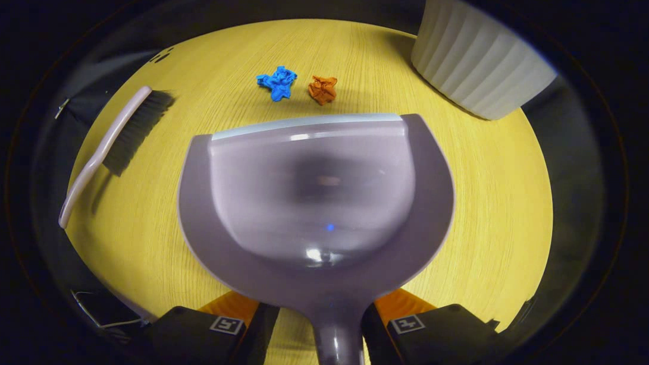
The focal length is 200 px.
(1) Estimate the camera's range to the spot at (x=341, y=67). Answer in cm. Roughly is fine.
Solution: 21
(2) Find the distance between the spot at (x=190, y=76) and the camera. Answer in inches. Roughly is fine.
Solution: 8
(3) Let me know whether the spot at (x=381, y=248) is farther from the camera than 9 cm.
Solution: yes
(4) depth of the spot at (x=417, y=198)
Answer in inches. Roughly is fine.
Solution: 6
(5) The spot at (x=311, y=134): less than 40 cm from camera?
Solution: yes
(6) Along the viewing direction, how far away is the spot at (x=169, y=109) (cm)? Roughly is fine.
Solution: 19
